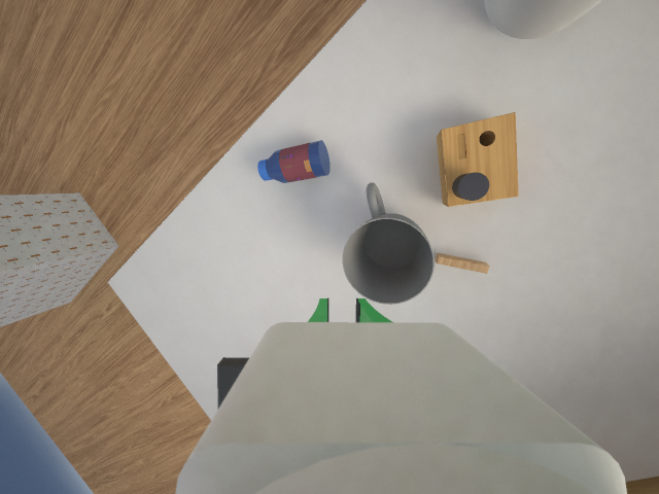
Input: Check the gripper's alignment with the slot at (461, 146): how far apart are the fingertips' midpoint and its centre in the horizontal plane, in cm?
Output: 15.2 cm
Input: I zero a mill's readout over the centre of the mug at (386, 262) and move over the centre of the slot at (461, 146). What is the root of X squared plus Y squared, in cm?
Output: 14.3 cm
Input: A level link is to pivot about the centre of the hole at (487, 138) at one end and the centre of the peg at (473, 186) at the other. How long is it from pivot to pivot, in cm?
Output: 5.3 cm
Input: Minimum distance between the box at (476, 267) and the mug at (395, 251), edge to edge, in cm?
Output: 2.2 cm
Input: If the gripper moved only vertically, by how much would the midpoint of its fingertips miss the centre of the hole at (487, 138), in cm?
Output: 17.3 cm
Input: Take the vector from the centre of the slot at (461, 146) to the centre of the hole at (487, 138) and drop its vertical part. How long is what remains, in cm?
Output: 2.5 cm
